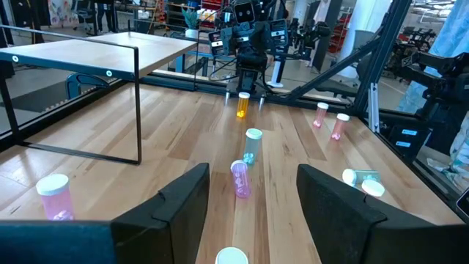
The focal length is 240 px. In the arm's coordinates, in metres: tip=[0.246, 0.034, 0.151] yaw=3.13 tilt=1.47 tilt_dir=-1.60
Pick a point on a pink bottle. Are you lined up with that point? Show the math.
Pink bottle: at (53, 188)
Spot straight below the gripper: below the picture
Offset right in the picture ≈ -0.176 m
Offset up in the picture ≈ 0.092 m
Picture right, in the arm's axes = (cos(yaw), sin(yaw)) = (cos(3.13), sin(3.13)) = (-1.000, 0.012)
Picture up, in the arm's axes = (-sin(yaw), cos(yaw)) = (-0.012, -1.000)
Move = offset right · picture right + offset up · picture up = -0.176 · (-1.000, 0.012) + 0.092 · (-0.012, -1.000) = (0.175, -0.094) m
New position = tip + move = (0.246, 0.034) + (0.175, -0.094) = (0.421, -0.060) m
Distance to move = √(0.175² + (-0.094)²) = 0.199 m
Lined up (within 0.02 m)? 0.199 ≥ 0.02, so no
